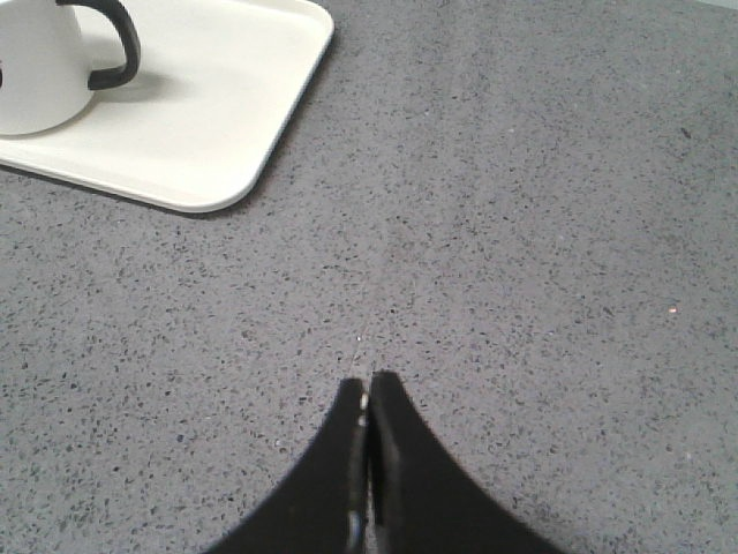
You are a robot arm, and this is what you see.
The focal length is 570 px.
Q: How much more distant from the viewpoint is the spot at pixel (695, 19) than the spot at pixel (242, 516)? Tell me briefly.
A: Roughly 24.8 centimetres.
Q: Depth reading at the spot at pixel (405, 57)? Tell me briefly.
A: Estimated at 43.1 centimetres.
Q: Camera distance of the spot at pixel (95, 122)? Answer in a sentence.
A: It's 36.9 centimetres away.
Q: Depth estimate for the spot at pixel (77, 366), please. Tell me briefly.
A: About 27.3 centimetres.
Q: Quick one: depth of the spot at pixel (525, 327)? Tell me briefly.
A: About 29.9 centimetres from the camera.
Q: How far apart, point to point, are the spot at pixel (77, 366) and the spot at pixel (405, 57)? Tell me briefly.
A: Straight line: 30.8 centimetres.
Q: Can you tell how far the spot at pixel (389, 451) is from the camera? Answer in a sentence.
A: The camera is 8.4 centimetres from the spot at pixel (389, 451).
